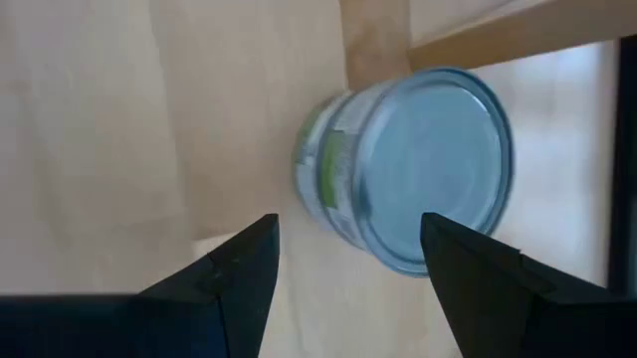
Up/down (gripper camera) from the tool axis to the tin located at (413, 164): Up.
remaining end effector advance to the tin located at (413, 164): 3.7 centimetres.
side shift to align with the tin located at (413, 164): 3.0 centimetres to the right.
